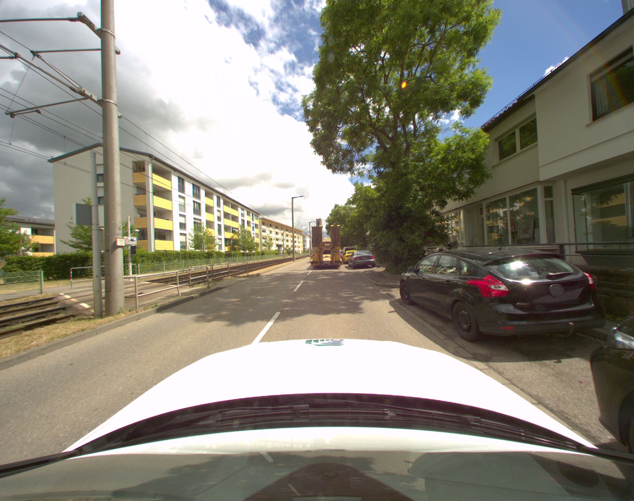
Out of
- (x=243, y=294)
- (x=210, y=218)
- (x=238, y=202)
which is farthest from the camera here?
(x=238, y=202)

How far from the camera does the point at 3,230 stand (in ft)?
51.9

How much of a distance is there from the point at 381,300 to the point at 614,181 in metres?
7.02

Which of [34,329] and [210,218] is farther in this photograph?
[210,218]

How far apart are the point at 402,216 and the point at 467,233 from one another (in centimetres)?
535

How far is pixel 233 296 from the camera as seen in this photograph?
8183 mm

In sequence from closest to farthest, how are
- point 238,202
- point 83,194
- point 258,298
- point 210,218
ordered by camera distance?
point 258,298
point 83,194
point 210,218
point 238,202

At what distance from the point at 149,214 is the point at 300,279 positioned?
85.5 ft

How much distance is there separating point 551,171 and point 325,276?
10396mm

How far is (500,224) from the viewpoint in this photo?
11.5 m

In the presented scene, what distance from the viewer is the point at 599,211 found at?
26.4ft

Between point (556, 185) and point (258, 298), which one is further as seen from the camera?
point (556, 185)

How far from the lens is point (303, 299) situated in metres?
7.34

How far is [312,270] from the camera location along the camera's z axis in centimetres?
1778

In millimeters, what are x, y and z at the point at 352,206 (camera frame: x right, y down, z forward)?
(5398, -7249, 41185)

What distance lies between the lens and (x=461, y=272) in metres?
4.04

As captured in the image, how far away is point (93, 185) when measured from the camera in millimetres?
5785

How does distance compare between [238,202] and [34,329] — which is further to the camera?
[238,202]

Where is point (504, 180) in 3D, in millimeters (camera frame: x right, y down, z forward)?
(8527, -3160, 11026)

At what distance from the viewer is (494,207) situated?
47.2 feet

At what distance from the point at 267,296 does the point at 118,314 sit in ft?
12.5

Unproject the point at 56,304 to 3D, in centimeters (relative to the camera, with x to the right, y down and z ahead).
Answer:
(-943, 195, 845)

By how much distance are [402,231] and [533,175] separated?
541cm
